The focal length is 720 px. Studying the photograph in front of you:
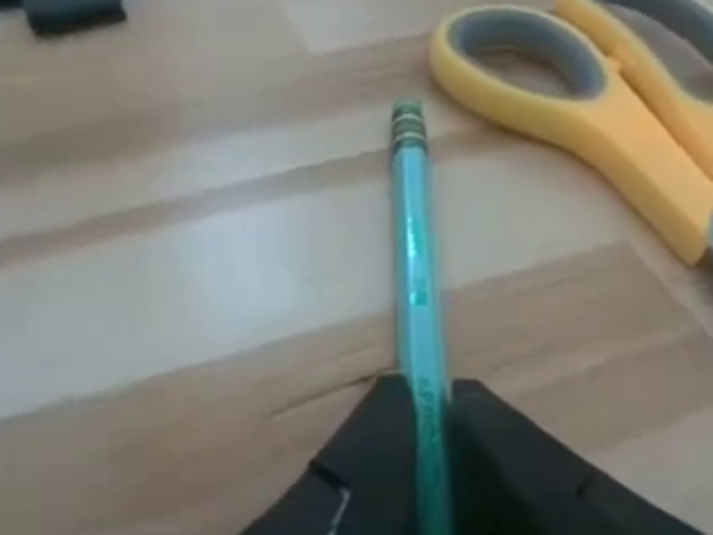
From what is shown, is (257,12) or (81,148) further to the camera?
(257,12)

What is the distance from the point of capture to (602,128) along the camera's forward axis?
138mm

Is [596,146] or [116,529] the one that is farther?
[596,146]

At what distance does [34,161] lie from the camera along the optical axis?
0.141 meters

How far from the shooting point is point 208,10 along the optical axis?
0.180 meters

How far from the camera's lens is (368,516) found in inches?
2.52

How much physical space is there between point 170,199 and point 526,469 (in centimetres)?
8.6

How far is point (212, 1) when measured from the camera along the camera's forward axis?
18.3 centimetres

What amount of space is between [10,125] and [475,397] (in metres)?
0.112

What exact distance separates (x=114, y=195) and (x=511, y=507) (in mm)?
95

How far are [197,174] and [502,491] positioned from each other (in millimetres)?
89

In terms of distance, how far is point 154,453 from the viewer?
3.95 inches

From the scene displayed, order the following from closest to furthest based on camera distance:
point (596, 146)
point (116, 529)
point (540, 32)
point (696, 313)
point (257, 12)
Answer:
point (116, 529), point (696, 313), point (596, 146), point (540, 32), point (257, 12)

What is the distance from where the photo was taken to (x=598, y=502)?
67mm

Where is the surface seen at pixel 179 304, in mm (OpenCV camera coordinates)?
(-29, 6, 118)

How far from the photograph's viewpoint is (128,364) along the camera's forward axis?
11.0cm

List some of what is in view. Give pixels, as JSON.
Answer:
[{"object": "teal pencil", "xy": [415, 257]}, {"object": "scissors", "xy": [671, 90]}]

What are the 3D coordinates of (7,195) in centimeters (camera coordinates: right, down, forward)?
(-6.5, -1.3, 13.5)
